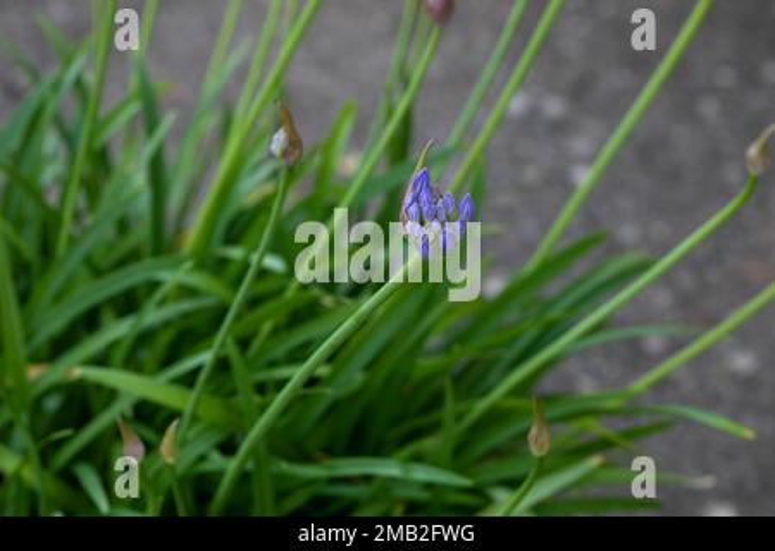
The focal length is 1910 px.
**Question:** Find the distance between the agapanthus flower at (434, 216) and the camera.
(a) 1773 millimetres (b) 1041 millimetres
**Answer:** b

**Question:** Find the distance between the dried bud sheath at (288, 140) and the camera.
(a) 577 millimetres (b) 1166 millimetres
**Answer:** b

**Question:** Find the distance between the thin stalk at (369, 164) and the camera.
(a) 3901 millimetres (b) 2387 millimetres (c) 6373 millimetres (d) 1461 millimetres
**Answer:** d

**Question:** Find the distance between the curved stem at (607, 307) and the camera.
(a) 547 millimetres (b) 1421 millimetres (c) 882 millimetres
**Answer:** b

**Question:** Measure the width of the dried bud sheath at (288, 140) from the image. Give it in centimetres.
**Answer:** 1.7 centimetres

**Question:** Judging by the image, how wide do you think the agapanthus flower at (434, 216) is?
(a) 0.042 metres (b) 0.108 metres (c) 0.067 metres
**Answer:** a

